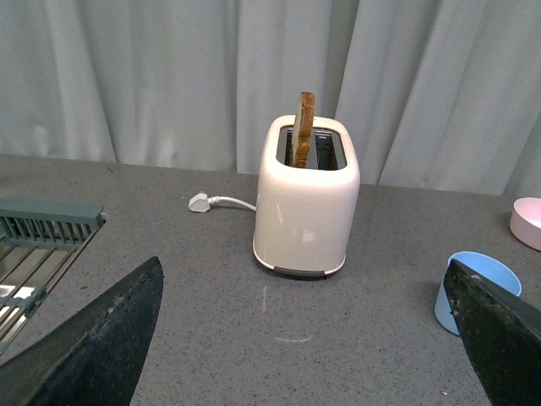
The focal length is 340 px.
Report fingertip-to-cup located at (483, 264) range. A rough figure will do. 41 cm
